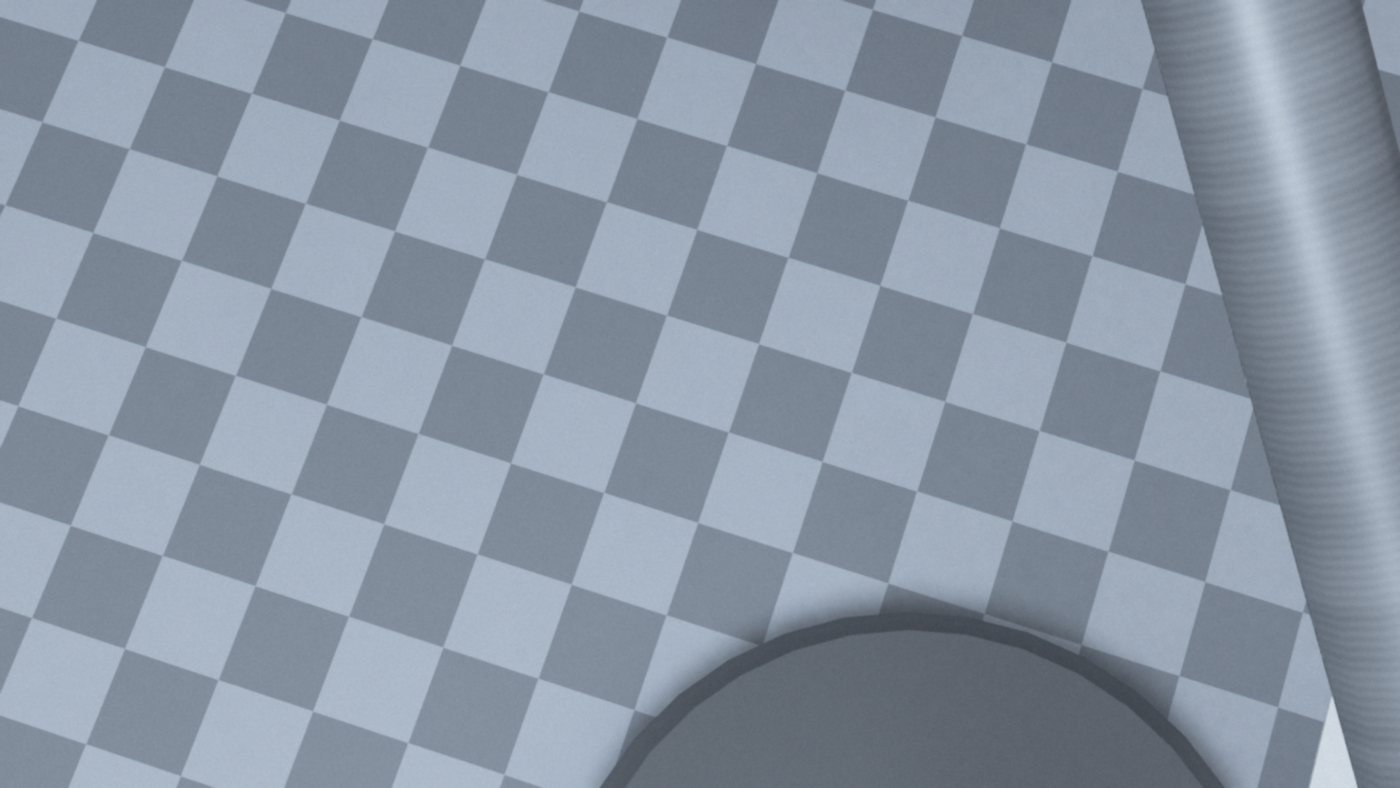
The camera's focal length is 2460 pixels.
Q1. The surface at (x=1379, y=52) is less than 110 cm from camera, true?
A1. Yep.

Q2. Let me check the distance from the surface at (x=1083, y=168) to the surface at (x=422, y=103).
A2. That's roughly 15.4 cm.

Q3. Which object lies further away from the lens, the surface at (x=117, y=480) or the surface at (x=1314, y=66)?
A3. That's the surface at (x=117, y=480).

